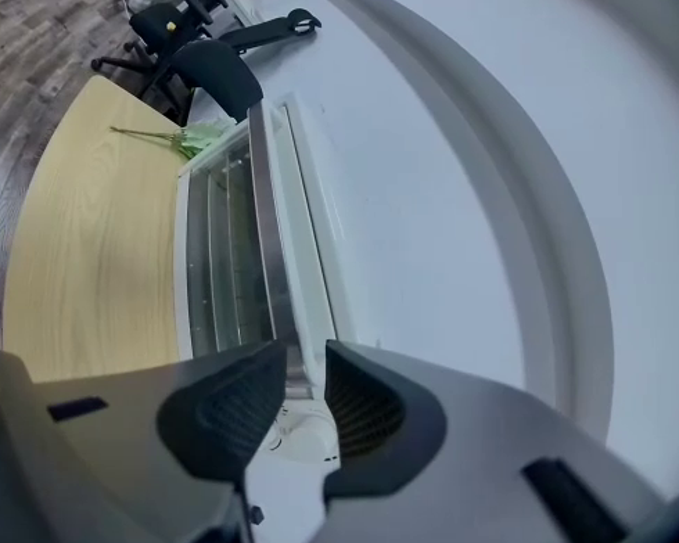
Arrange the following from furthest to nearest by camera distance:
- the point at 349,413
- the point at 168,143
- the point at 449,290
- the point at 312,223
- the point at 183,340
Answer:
the point at 449,290
the point at 168,143
the point at 183,340
the point at 312,223
the point at 349,413

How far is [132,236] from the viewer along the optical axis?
21.6 cm

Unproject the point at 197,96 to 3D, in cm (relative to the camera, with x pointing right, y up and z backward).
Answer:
(-103.4, 129.5, -100.7)

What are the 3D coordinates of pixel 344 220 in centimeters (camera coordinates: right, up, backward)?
(0.6, 5.8, -23.9)

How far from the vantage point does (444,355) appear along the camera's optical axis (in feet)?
1.782

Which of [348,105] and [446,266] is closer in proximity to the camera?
[446,266]

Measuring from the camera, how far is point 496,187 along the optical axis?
1.726ft

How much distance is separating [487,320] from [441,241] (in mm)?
246

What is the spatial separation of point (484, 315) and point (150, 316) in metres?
0.716

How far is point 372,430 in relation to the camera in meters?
0.080

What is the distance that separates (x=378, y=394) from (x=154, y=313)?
1.061 ft

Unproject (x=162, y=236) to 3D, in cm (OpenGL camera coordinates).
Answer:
(-28.9, 5.0, -26.9)

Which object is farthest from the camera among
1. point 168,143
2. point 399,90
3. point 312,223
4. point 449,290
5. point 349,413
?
point 399,90

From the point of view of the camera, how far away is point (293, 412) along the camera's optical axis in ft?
0.624

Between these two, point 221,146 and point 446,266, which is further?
point 446,266

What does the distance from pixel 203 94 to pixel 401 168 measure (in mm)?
1543

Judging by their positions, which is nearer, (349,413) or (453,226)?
(349,413)

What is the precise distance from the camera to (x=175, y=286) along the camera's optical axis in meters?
0.259

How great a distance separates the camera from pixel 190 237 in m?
0.275

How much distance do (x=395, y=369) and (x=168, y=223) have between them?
1.271 feet

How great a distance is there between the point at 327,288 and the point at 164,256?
279 mm

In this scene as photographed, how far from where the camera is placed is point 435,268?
565 mm

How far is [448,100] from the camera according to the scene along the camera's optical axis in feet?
1.863
